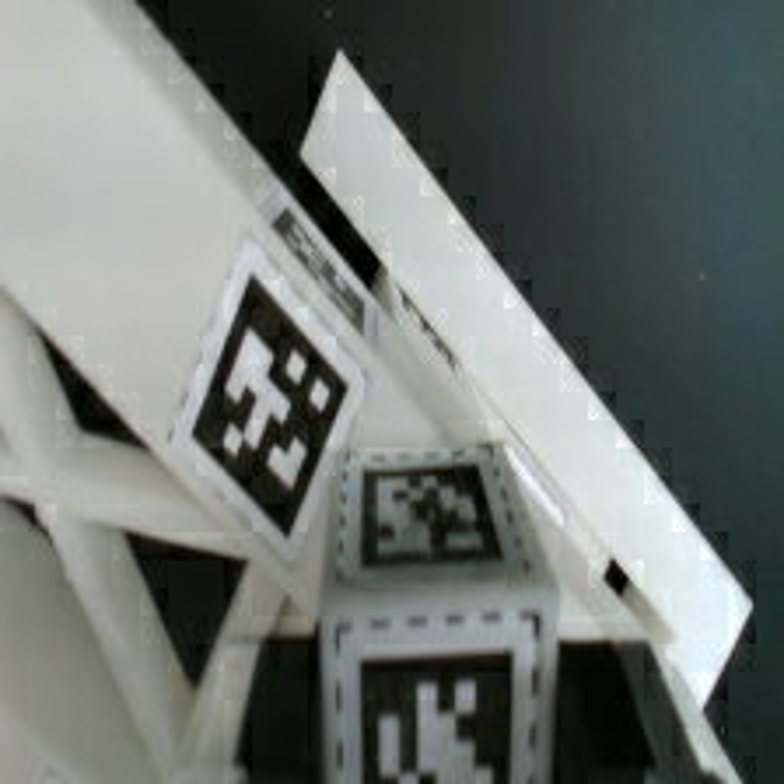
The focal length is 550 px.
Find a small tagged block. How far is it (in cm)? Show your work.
Location: (439, 614)
Edge pixels: (323, 616), (554, 616)
Size in pixels = 554 - 323 = 231 px
Actual size ≈ 2.8 cm
Depth = focal length * actual size / size in pixels = 550 * 2.8 / 231 = 6.7 cm
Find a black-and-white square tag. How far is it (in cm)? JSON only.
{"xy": [271, 393], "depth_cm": 9.6}
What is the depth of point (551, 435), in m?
0.170
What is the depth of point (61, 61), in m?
0.088
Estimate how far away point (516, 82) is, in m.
0.184
